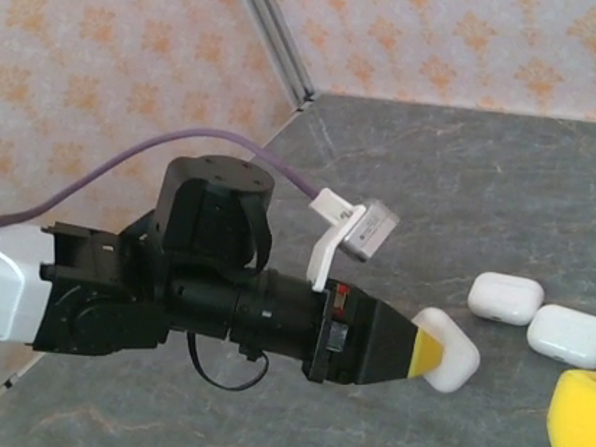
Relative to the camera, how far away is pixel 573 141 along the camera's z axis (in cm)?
64.1

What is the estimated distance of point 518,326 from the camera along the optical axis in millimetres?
502

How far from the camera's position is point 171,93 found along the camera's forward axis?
2.808ft

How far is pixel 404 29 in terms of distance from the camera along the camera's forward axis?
0.772 meters

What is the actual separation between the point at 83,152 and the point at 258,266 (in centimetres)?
50.4

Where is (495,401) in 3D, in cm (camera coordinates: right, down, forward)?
(15.5, 13.9, 46.3)

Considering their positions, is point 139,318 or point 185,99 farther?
point 185,99

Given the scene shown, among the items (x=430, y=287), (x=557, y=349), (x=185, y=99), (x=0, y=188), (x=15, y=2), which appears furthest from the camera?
(x=185, y=99)

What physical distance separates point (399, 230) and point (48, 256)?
0.404m

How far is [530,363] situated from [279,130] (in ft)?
1.836

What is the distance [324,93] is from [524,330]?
1.888 ft

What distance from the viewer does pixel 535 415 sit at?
444 mm

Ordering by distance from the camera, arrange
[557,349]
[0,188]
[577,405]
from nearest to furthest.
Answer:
[577,405]
[557,349]
[0,188]

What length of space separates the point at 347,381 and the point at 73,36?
1.965 feet

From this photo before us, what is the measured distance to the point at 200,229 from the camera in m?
0.360

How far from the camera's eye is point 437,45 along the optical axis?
0.756 meters

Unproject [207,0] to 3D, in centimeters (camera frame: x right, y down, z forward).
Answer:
(-14.2, -35.0, 85.7)

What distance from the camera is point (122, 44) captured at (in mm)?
781

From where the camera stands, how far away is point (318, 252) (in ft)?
1.335

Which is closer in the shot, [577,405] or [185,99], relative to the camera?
[577,405]

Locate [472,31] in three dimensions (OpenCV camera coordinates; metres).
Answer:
(0.218, -0.242, 0.703)

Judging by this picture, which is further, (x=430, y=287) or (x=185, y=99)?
(x=185, y=99)

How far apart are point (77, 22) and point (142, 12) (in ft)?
0.328
